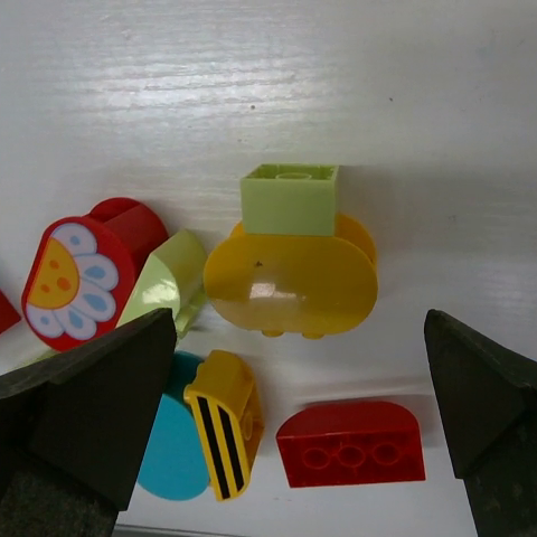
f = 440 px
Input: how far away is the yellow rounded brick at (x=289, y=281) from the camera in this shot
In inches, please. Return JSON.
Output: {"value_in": 6.1}
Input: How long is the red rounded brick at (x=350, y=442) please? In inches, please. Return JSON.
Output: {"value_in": 2.5}
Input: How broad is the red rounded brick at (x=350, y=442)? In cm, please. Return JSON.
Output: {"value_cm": 3.8}
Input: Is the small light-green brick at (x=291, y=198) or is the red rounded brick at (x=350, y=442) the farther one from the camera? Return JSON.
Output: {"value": "red rounded brick"}
